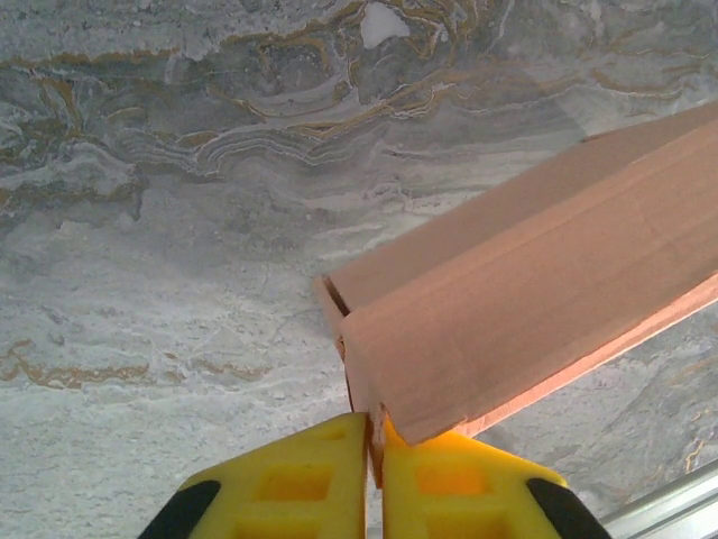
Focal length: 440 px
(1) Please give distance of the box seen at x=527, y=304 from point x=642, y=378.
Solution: 8.2 inches
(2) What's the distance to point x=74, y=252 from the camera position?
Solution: 7.3 inches
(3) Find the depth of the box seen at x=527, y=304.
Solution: 3.4 inches
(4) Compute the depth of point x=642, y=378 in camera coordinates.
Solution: 9.7 inches
